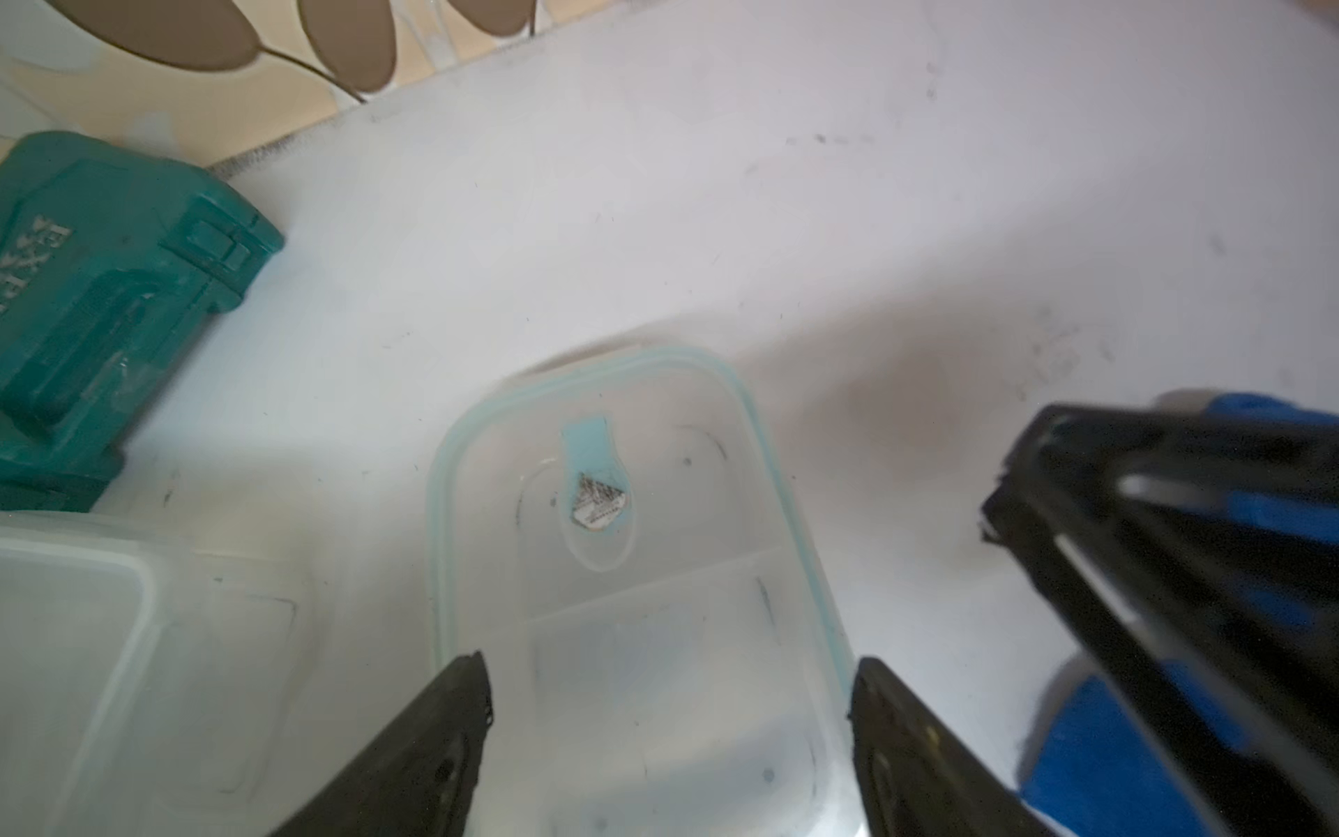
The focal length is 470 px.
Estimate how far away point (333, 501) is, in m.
0.27
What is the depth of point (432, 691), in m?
0.08
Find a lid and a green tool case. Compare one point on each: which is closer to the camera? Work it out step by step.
Lid: at (625, 570), depth ≈ 23.3 cm
Green tool case: at (137, 248), depth ≈ 27.6 cm
Depths: 23.3 < 27.6
Closer: lid
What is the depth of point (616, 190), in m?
0.32
